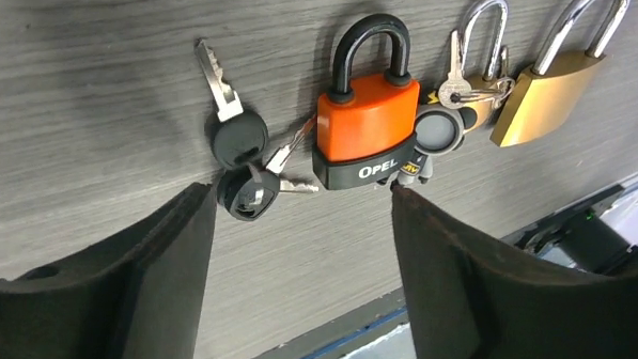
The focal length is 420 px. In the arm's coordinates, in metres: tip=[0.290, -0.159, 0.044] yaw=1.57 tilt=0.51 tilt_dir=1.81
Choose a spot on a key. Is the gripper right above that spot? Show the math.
Key: at (238, 140)
Going straight down, the gripper lands at: (273, 147)
Error right in the picture ≈ -0.013 m
Error up in the picture ≈ 0.010 m
Picture right, in the arm's axes = (cos(yaw), sin(yaw)) = (cos(1.57), sin(1.57)) = (0.001, 1.000)
Picture up, in the arm's axes = (-sin(yaw), cos(yaw)) = (-1.000, 0.001)
Move = error right × picture right + error up × picture up = -0.013 × (0.001, 1.000) + 0.010 × (-1.000, 0.001) = (-0.010, -0.013) m
New position = tip + move = (0.290, -0.159) + (-0.010, -0.013) = (0.280, -0.172) m
Length of the move = √((-0.010)² + (-0.013)²) = 0.016 m
Lined up (within 0.02 m)? 0.016 < 0.02, so yes
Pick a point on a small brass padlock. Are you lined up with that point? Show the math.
Small brass padlock: at (480, 81)
Going straight down, the gripper lands at: (273, 147)
Error right in the picture ≈ 0.114 m
Error up in the picture ≈ -0.007 m (measured in the arm's xy plane; from this camera angle, the point appears above the landing spot)
Picture right, in the arm's axes = (cos(yaw), sin(yaw)) = (cos(1.57), sin(1.57)) = (0.001, 1.000)
Picture up, in the arm's axes = (-sin(yaw), cos(yaw)) = (-1.000, 0.001)
Move = error right × picture right + error up × picture up = 0.114 × (0.001, 1.000) + (-0.007) × (-1.000, 0.001) = (0.007, 0.114) m
New position = tip + move = (0.290, -0.159) + (0.007, 0.114) = (0.297, -0.045) m
Length of the move = √(0.007² + 0.114²) = 0.114 m
Lined up (within 0.02 m)? 0.114 ≥ 0.02, so no
